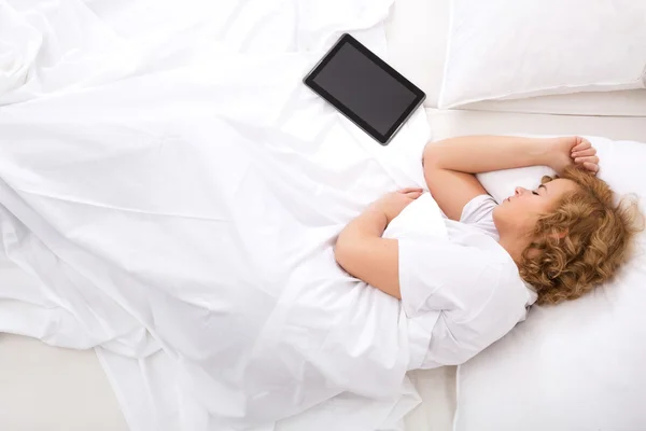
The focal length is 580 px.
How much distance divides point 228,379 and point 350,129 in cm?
54

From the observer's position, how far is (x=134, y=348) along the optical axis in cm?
103

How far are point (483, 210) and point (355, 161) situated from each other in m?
0.26

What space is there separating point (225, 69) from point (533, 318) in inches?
29.1

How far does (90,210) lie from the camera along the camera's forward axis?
3.24ft

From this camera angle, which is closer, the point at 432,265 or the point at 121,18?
the point at 432,265

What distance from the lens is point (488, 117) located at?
1.24m

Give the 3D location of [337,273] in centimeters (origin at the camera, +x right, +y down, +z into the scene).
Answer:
(3, 10, 103)

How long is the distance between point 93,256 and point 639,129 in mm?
1107

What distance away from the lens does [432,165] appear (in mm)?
1156

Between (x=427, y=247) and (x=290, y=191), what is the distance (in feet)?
0.89

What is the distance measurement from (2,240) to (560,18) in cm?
111

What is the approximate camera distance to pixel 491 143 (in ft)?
3.72

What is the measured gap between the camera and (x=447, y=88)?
47.4 inches

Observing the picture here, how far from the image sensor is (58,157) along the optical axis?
975 millimetres

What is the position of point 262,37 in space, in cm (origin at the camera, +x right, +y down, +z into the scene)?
(-13, -38, 124)

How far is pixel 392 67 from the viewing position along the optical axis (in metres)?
1.26

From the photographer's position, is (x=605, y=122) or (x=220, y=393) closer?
(x=220, y=393)

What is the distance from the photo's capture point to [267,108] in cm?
112

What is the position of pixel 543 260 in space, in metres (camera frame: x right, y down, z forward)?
(0.38, 0.08, 1.00)
